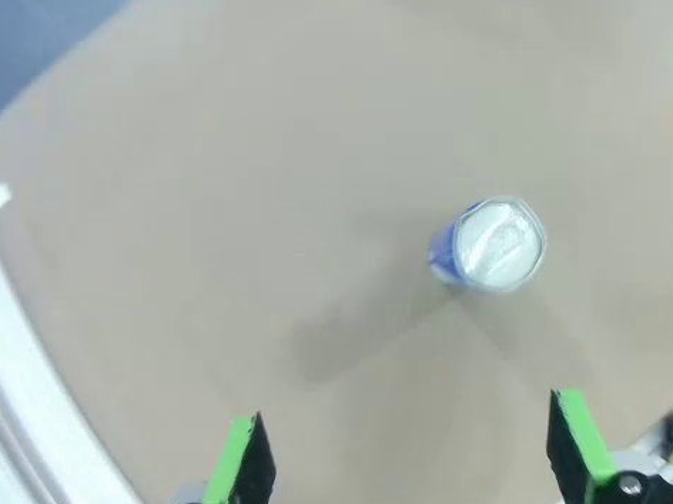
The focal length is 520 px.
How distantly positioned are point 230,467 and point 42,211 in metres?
0.408

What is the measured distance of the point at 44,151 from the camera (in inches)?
16.81

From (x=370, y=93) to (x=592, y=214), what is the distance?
211 millimetres

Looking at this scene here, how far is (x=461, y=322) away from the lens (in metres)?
0.396

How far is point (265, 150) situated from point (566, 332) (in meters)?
0.287

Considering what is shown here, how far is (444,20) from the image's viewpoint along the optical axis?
16.09 inches

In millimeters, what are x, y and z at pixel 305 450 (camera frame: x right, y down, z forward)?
(-27, 160, 397)

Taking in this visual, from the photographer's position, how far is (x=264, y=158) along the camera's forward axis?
41.3 cm

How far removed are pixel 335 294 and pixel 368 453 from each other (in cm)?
13.2

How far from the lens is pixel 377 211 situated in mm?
405

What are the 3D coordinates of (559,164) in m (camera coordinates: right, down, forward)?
(0.183, -0.073, 0.397)

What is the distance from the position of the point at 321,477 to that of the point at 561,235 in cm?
27.8

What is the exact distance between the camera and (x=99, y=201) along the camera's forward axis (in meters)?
0.420

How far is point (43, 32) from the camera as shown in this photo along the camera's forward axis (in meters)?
1.332

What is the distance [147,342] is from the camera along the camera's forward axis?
41.0 centimetres

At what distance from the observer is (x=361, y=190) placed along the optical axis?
0.407m

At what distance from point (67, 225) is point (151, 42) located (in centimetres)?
18.0

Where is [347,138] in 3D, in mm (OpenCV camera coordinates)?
(8, -91, 409)
